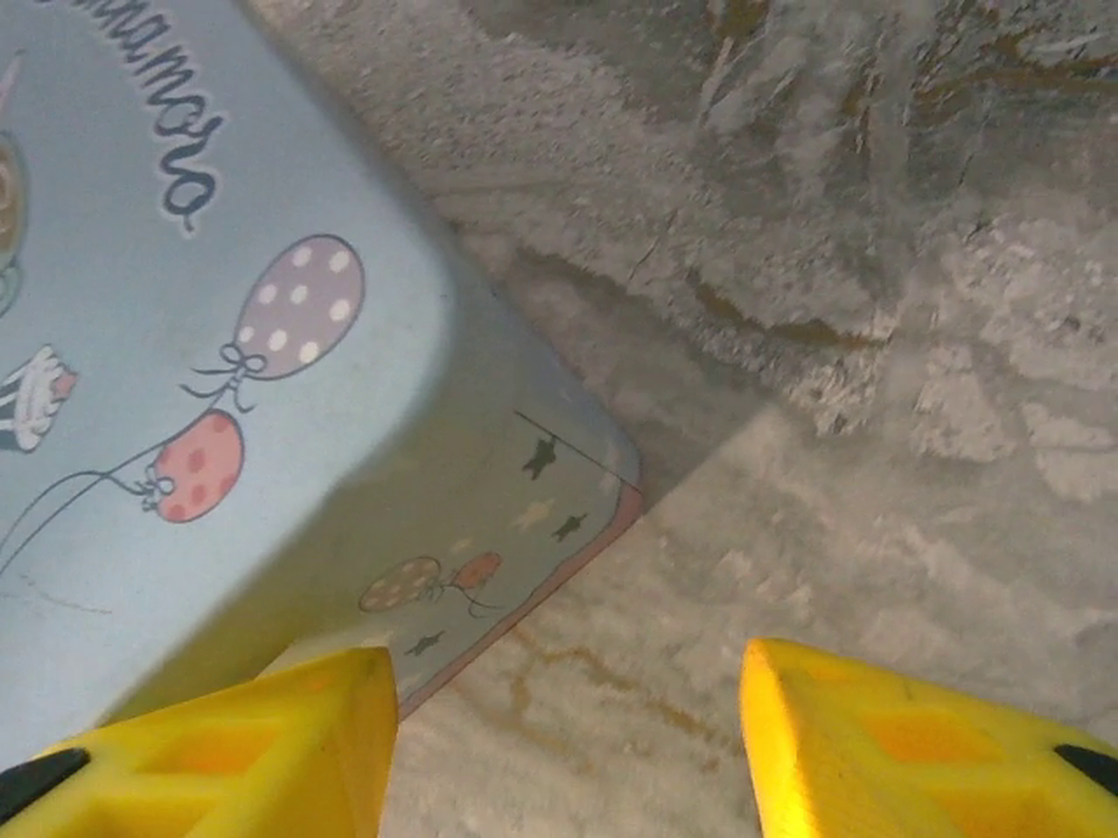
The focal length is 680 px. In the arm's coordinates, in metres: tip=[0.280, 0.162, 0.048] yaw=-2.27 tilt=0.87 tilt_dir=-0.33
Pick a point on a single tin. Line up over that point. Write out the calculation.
Single tin: at (262, 351)
Spot straight below the gripper: (639, 675)
Error right in the image ≈ -0.016 m
Error up in the image ≈ 0.033 m
Image right, in the arm's axes = (cos(yaw), sin(yaw)) = (cos(-2.27), sin(-2.27)) = (-0.644, -0.765)
Image up, in the arm's axes = (-sin(yaw), cos(yaw)) = (0.765, -0.644)
Move = error right × image right + error up × image up = -0.016 × (-0.644, -0.765) + 0.033 × (0.765, -0.644) = (0.036, -0.009) m
Goal = tip + move = (0.280, 0.162) + (0.036, -0.009) = (0.316, 0.153) m
Distance to move = √(0.036² + (-0.009)²) = 0.037 m
Lined up before the move (within 0.02 m)? 0.037 ≥ 0.02, so no
